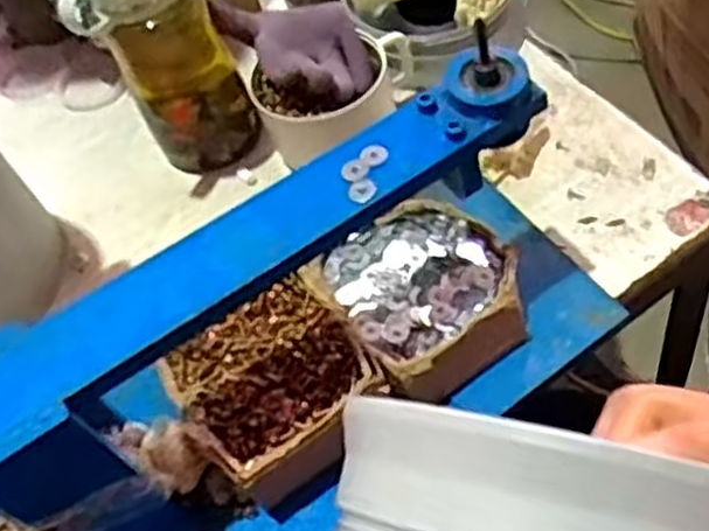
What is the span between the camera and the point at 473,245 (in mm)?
600

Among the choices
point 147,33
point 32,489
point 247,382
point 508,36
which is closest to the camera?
point 32,489

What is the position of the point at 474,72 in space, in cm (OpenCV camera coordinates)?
(6.9, -11.2, 49.0)

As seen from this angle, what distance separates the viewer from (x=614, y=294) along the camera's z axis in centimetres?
60.6

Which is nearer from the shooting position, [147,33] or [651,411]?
[651,411]

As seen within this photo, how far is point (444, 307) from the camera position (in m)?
0.584

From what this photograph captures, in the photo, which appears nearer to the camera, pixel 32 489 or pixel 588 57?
pixel 32 489

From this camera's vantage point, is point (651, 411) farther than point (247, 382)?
No

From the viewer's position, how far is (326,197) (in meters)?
0.484

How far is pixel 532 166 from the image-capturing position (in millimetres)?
686

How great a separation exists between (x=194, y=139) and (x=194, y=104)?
3.0cm

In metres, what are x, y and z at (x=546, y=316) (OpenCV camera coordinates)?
(0.133, 0.036, 0.588)

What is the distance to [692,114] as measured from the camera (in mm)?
1293

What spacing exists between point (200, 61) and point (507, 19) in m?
0.303

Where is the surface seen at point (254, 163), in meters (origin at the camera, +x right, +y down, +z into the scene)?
(-0.083, -0.088, 0.763)

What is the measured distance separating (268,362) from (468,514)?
0.343 metres

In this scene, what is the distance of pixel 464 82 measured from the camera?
0.497m

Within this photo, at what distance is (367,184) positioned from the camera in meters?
0.481

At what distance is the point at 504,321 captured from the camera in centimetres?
55.9

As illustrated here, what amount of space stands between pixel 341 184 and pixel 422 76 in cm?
30.4

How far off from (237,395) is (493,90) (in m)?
0.249

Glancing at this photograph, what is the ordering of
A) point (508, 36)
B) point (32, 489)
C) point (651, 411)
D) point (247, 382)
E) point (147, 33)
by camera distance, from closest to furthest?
point (651, 411) < point (32, 489) < point (247, 382) < point (147, 33) < point (508, 36)

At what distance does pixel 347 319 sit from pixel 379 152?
0.429ft
